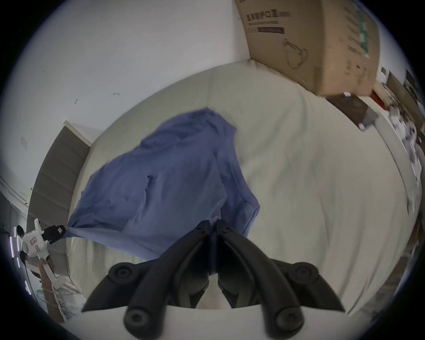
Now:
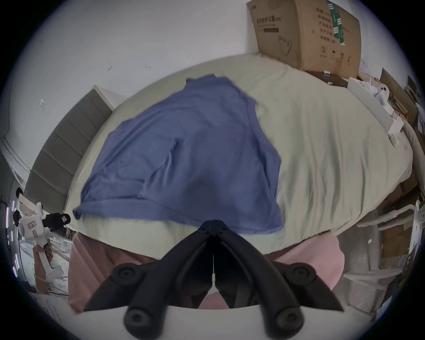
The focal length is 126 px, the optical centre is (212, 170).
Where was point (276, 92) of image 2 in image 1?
[298, 171]
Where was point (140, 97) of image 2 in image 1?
[113, 138]
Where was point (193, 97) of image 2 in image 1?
[170, 182]
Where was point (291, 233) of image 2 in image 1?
out of view
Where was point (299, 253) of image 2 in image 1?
out of view
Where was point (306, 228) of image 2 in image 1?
out of view
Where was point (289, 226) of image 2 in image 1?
out of view
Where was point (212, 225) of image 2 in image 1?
on the gripper
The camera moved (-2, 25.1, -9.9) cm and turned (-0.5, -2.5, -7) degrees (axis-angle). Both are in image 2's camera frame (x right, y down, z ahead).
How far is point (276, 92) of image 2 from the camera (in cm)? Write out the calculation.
Same point in image 1: (298, 171)
Lens distortion: too large to triangulate
Depth by eye ~ 29.4 cm
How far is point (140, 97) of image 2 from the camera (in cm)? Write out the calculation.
Same point in image 1: (113, 138)
Lens distortion: too large to triangulate
Depth by eye ~ 69.0 cm
